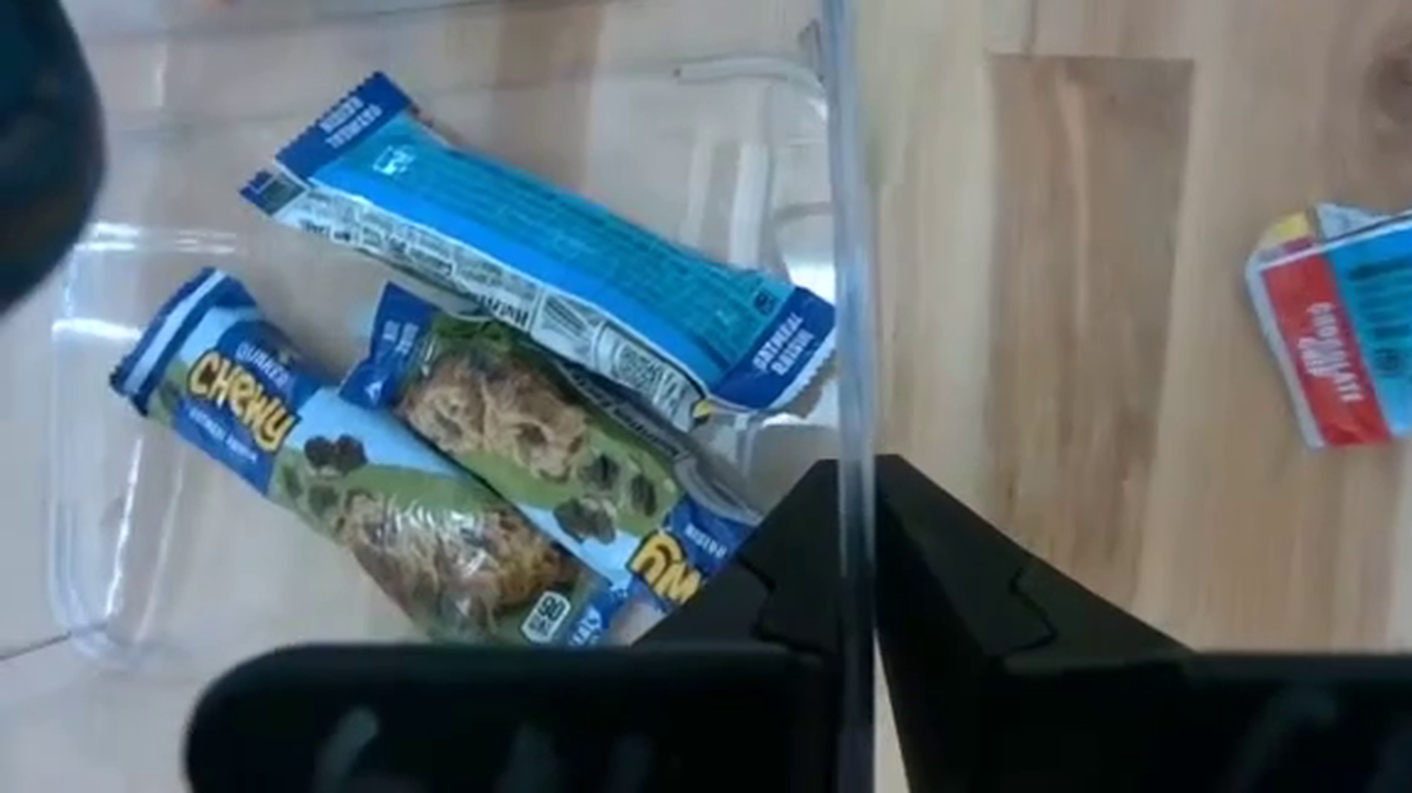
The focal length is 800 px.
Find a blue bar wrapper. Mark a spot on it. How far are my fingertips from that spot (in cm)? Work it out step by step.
Where the fingertips would meet: at (865, 499), depth ~ 11.0 cm
Blue bar wrapper: at (691, 327), depth ~ 16.1 cm
Forward = object depth - fingertip depth = 16.1 - 11.0 = 5.1 cm
Right of the fingertips ~ -3.0 cm
Down from the fingertips ~ -2.6 cm
Distance = sqrt(forward**2 + right**2 + down**2) = sqrt(5.1**2 + (-3.0)**2 + (-2.6)**2) = 6.5 cm
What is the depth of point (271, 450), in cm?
17.5
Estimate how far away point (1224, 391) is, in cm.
15.5
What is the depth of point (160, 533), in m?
0.212
